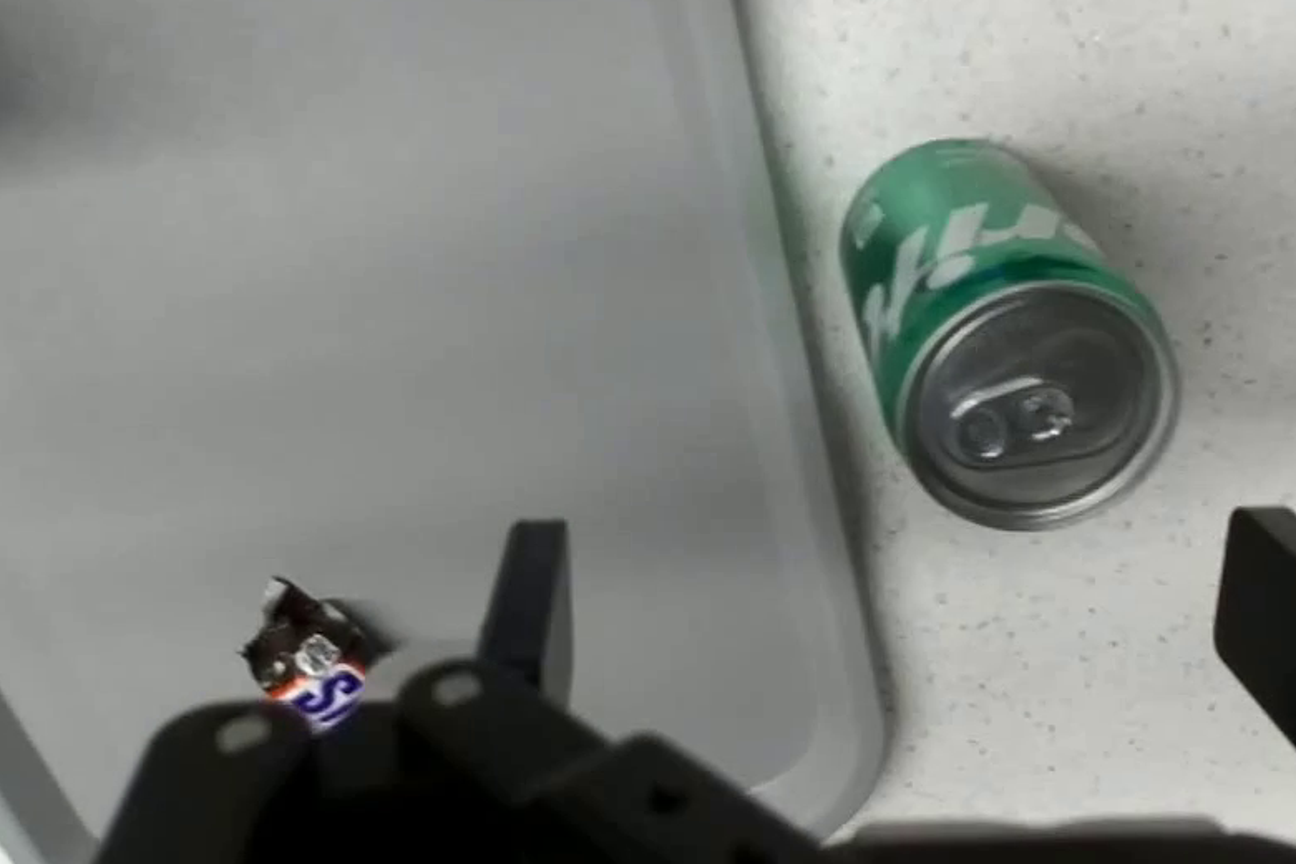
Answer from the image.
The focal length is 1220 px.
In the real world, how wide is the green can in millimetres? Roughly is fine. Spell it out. fifty-two millimetres
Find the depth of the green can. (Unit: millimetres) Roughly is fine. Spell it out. two hundred twenty millimetres
